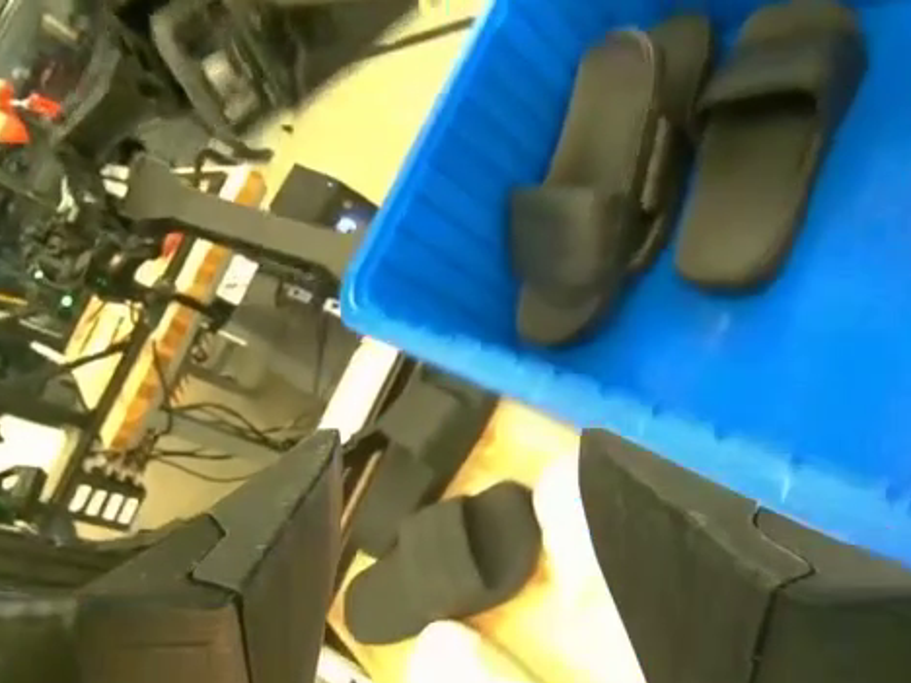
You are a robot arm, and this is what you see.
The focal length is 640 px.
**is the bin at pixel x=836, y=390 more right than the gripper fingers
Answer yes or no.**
Yes

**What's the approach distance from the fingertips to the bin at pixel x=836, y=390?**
Approximately 28.2 cm

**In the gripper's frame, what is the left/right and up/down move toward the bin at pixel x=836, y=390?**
Right by 26.7 cm and down by 11.8 cm

